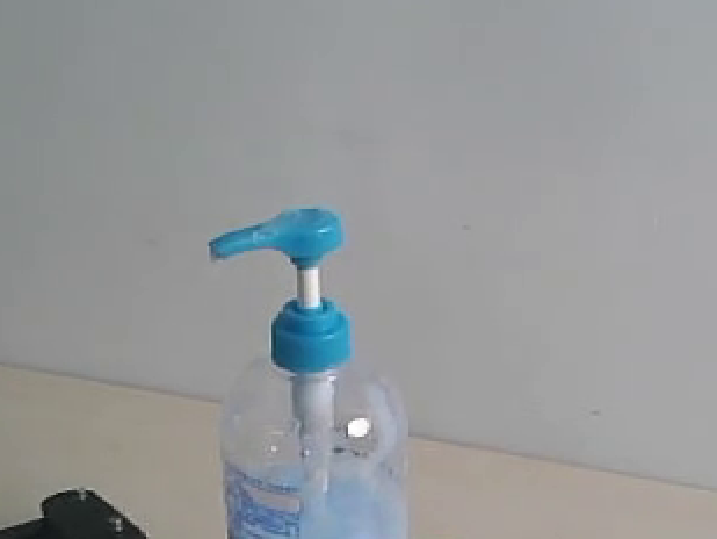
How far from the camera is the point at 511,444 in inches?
31.47

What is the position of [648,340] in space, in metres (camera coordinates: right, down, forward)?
(0.186, 0.045, 0.728)

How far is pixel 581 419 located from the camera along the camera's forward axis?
77.0 cm

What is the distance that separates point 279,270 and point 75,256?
0.172 m

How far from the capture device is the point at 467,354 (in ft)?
2.568

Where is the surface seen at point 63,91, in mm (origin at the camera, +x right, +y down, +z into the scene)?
(-207, -124, 818)

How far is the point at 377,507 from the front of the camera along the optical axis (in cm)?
52.1

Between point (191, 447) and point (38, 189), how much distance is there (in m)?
0.225

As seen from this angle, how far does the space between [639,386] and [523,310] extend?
0.298ft

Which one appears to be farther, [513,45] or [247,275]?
[247,275]

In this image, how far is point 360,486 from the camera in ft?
1.683

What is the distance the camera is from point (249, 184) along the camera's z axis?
31.19 inches

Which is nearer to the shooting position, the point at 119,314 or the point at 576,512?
the point at 576,512

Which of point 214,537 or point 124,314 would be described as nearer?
point 214,537

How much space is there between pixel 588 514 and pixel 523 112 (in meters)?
0.260

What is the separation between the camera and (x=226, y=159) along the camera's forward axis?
2.596 feet

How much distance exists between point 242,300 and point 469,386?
17.8cm

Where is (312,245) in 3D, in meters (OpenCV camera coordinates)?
(-0.020, -0.010, 0.486)

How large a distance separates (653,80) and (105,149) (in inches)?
15.24

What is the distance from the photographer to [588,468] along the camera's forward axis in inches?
30.77

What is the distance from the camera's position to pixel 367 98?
0.733 metres
